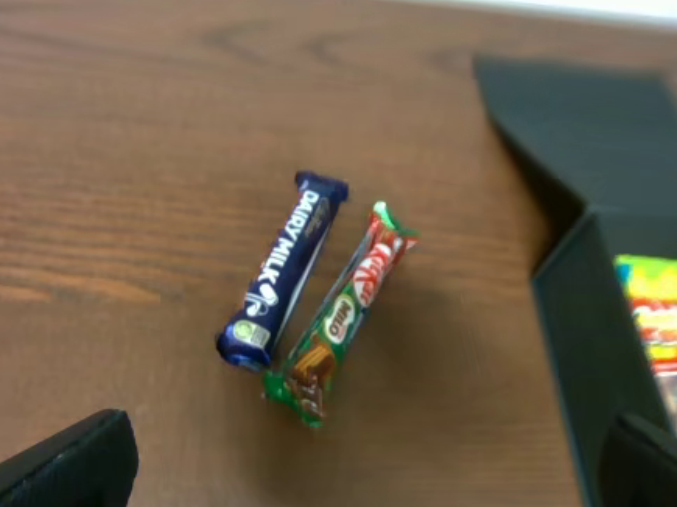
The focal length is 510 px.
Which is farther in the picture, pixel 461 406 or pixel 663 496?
pixel 461 406

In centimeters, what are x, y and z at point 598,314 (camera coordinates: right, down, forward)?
(13.9, 3.3, 26.2)

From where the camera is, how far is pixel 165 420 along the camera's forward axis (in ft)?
0.877

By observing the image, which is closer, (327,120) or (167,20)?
(327,120)

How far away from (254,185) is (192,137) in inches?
2.52

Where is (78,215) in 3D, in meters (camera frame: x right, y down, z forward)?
(-0.166, -0.024, 0.330)

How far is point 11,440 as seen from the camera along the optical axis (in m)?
0.255

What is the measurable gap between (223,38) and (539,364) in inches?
14.41

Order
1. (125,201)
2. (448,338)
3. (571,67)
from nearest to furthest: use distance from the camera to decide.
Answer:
(448,338) < (125,201) < (571,67)

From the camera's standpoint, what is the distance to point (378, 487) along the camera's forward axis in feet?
0.852

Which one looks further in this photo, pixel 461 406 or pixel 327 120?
pixel 327 120

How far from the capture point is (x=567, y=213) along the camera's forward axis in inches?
14.84

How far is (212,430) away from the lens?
0.267 m

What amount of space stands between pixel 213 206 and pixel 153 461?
0.535ft

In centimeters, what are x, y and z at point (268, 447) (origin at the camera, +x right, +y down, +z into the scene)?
(-3.7, 10.2, 26.5)

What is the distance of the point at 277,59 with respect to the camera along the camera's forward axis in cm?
43.5

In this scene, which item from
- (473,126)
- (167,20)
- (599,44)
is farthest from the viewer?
(599,44)

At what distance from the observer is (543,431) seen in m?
0.284

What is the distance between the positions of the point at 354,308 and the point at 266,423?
0.255 ft

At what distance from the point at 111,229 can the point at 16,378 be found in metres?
0.102

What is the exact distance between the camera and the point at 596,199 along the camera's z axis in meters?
0.275

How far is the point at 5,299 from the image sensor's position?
0.965ft

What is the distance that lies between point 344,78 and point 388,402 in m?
0.277
